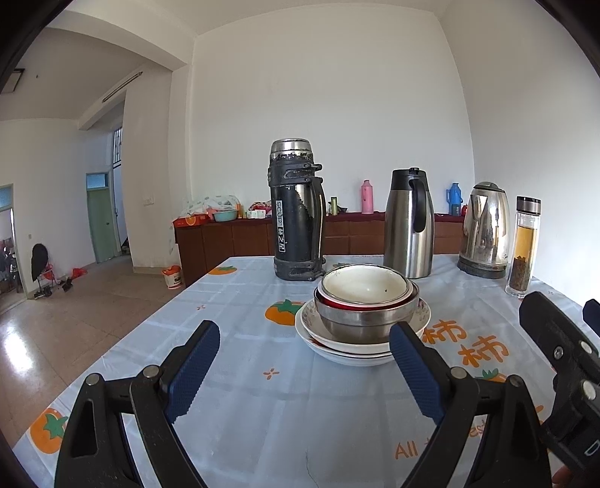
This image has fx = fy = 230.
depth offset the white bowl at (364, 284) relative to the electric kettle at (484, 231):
-16.1 centimetres.
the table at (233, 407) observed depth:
19.0 centimetres.
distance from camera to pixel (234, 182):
271.3 centimetres.
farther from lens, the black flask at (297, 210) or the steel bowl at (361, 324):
The black flask.
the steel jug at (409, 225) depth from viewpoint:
49.2 centimetres.
